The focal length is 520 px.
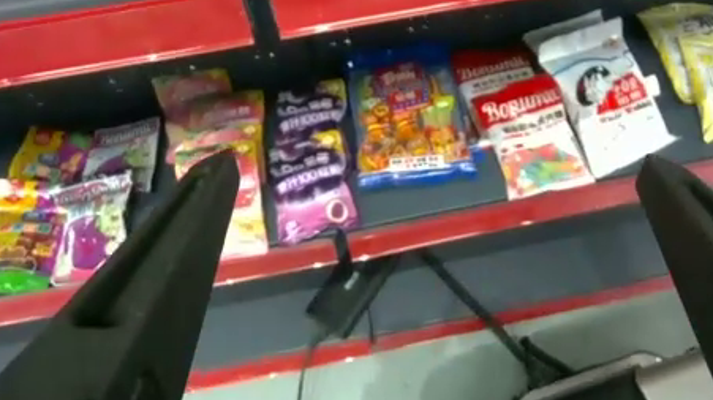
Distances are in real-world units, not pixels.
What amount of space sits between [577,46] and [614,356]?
2.206 feet

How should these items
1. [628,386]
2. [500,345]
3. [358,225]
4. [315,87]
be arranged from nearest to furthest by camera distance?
[628,386] < [358,225] < [315,87] < [500,345]

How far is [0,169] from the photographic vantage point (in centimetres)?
85.9

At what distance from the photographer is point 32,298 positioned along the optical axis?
0.77m

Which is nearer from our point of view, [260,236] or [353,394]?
[260,236]

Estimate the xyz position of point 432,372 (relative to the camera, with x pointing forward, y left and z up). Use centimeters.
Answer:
(106.8, -16.0, -36.0)

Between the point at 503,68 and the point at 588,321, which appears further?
the point at 588,321

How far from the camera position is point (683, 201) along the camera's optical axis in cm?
9.9

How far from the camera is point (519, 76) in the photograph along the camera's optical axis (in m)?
0.75

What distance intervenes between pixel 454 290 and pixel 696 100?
0.55 metres

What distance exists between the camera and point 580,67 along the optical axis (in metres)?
0.72

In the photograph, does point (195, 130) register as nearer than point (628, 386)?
No

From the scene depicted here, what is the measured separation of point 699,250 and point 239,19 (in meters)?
0.33

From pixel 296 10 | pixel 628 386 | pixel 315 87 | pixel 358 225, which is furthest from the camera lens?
pixel 315 87

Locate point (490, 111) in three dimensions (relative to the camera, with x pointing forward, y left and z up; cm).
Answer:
(71.4, -19.1, 12.4)

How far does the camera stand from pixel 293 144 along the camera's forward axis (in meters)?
0.76

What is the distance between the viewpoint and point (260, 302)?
3.452 ft

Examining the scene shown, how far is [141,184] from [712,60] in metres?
0.87

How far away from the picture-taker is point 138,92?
33.58 inches

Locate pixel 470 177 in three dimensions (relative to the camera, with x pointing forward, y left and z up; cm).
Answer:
(70.8, -15.9, 3.0)

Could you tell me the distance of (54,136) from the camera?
2.812ft

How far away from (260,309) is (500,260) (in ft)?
1.64

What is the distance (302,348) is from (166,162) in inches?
17.38
